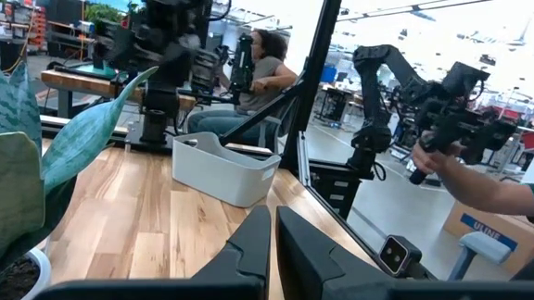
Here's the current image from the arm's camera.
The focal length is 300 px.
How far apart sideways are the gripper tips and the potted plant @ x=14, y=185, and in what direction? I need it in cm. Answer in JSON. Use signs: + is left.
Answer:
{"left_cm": 16.0}
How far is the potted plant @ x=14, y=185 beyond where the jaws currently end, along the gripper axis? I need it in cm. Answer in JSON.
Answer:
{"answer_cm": 7.4}
